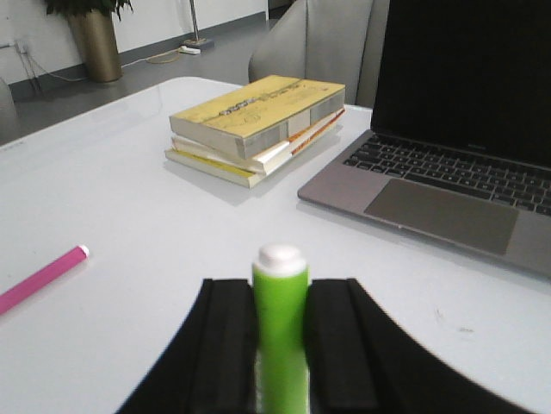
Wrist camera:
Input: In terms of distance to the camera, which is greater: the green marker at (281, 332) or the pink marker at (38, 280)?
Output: the pink marker
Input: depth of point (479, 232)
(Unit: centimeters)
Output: 41.9 centimeters
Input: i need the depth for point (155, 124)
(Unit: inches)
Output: 28.0 inches
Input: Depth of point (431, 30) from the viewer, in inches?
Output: 21.2 inches
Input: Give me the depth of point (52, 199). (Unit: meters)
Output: 0.526 meters
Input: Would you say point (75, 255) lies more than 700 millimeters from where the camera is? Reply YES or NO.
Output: NO
